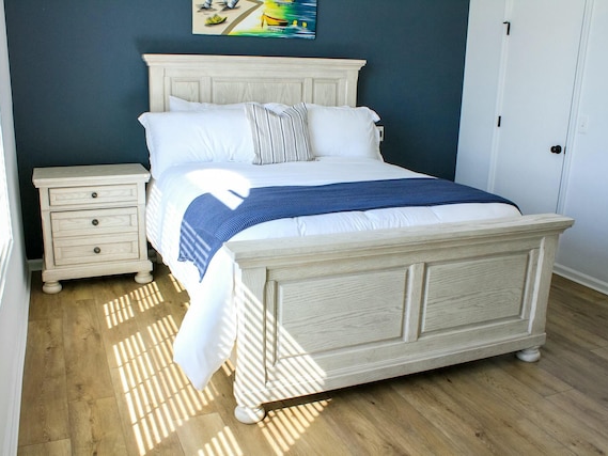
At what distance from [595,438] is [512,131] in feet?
8.58

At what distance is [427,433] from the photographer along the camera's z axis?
224 centimetres

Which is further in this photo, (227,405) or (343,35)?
(343,35)

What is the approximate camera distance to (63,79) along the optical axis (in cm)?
364

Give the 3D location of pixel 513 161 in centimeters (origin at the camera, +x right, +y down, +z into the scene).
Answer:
(151, -48, 439)

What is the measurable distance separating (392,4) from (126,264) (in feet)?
8.74

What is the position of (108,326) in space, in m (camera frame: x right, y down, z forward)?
(-0.99, 0.50, 3.04)

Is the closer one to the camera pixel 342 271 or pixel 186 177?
pixel 342 271

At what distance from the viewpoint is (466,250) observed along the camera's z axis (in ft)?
8.24

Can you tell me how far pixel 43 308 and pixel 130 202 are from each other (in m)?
0.76

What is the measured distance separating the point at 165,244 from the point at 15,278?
75 centimetres

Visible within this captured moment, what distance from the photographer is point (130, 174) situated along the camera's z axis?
348cm

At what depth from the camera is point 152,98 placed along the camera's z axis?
3.79m

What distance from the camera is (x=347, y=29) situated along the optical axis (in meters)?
4.34

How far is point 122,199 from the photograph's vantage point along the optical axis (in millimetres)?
3507

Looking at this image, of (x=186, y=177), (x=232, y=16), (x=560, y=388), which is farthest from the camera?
(x=232, y=16)

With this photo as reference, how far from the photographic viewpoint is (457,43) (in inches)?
186

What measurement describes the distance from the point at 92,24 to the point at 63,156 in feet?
2.71

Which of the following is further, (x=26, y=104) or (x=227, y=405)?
(x=26, y=104)

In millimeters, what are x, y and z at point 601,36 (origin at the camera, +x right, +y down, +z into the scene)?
(1764, -1136, 3627)

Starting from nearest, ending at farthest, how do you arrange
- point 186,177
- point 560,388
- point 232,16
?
point 560,388
point 186,177
point 232,16

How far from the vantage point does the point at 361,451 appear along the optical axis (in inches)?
83.2

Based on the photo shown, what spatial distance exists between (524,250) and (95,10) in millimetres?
2802
